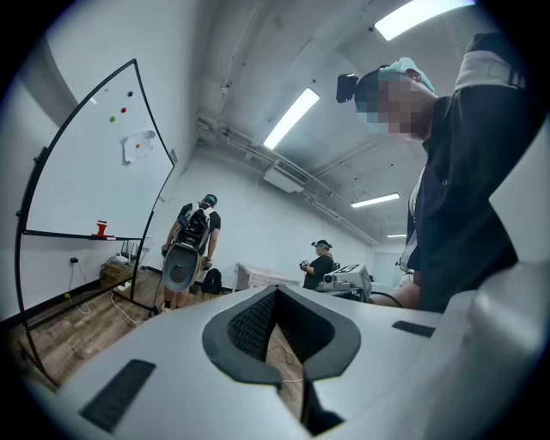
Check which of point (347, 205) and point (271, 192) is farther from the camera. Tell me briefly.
Looking at point (347, 205) and point (271, 192), the one further back is point (347, 205).
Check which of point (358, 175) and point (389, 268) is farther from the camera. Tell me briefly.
Looking at point (358, 175) and point (389, 268), the one further back is point (389, 268).
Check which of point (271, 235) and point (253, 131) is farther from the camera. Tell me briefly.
Looking at point (271, 235) and point (253, 131), the one further back is point (271, 235).
